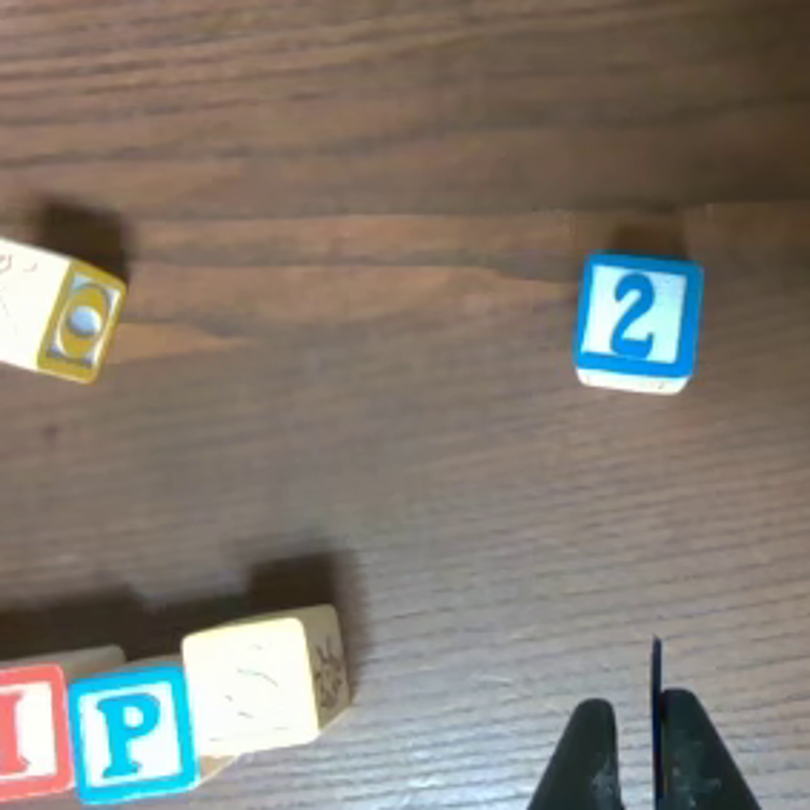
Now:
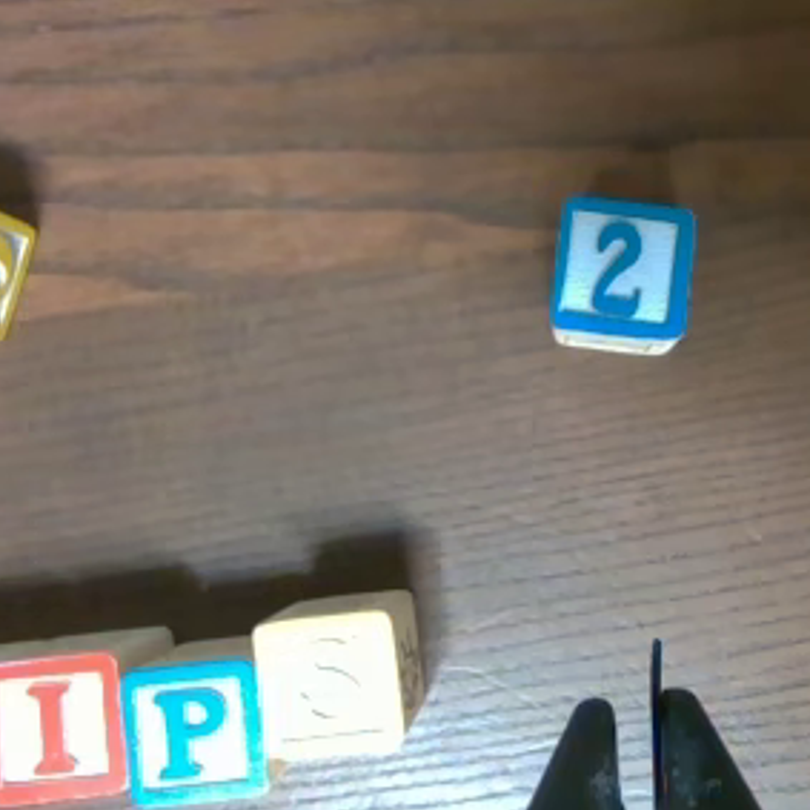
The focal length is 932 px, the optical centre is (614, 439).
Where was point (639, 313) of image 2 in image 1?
[652, 355]
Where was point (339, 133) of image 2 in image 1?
[390, 199]
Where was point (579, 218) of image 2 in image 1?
[600, 272]
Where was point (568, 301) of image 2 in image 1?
[589, 345]
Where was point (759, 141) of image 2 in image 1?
[763, 203]
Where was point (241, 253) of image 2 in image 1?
[303, 304]
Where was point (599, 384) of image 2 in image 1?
[619, 420]
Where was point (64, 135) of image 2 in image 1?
[153, 203]
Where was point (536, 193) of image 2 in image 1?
[562, 249]
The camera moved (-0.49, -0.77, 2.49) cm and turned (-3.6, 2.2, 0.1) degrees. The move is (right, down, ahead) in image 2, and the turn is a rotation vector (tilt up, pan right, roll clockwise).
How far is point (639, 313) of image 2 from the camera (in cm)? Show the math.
Match in image 1: (652, 355)
Lens distortion: small
Corrected for the turn = (652, 355) rotated by (3.6, -2.2, -0.1) degrees = (616, 296)
Shift in x = 616 − 639 = -23 px
Pixels from centre = 616 − 614 = 2 px
Depth = (focal length × move right − pixels from centre × move ahead) ÷ shift = (932 × (-0.49) − 2 × 2.49) ÷ (-23) = (-456.68 − 4.98) ÷ (-23) = -461.66 ÷ (-23) = 20.1 cm
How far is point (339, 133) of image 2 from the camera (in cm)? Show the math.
Match in image 1: (390, 199)
Lens distortion: small
Corrected for the turn = (390, 199) rotated by (3.6, -2.2, -0.1) degrees = (347, 133)
Shift in x = 347 − 339 = 8 px, too small to triangulate
Depth by eye ≈ 23.2 cm
